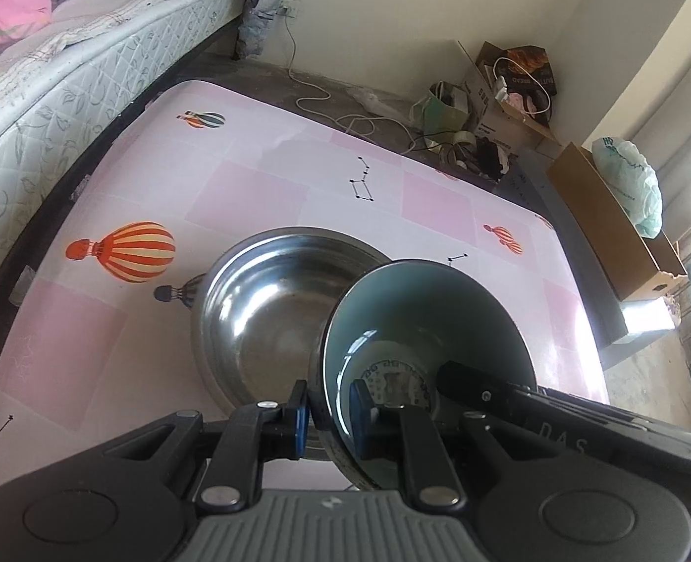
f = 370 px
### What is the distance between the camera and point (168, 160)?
0.330 metres

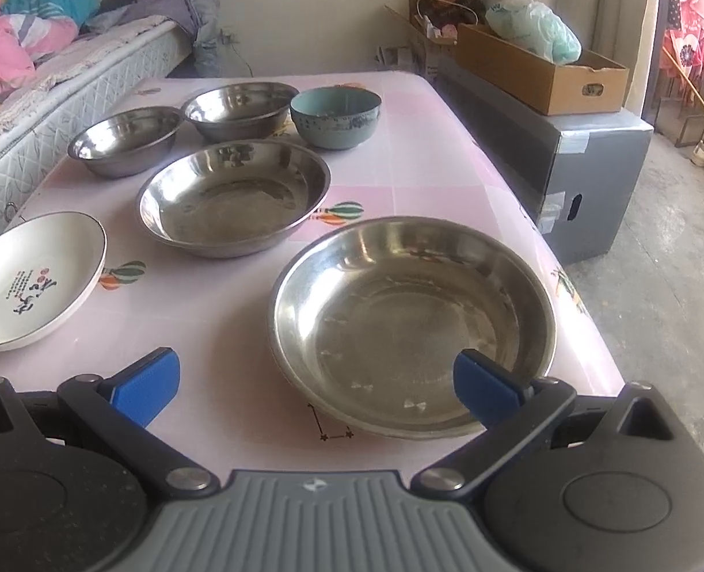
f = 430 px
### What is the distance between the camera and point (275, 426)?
0.259 metres

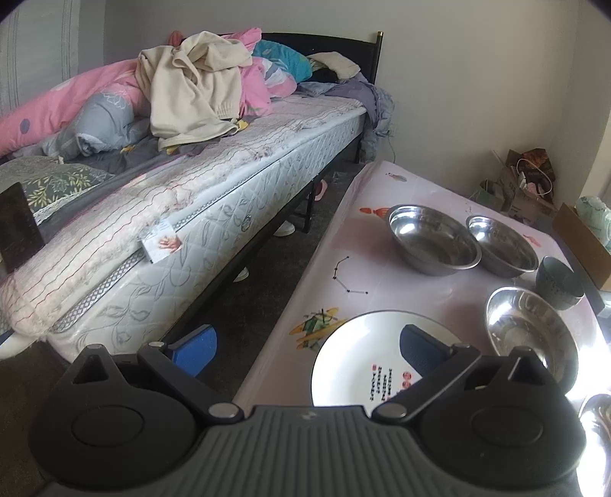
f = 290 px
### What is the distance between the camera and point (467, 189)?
1.759 metres

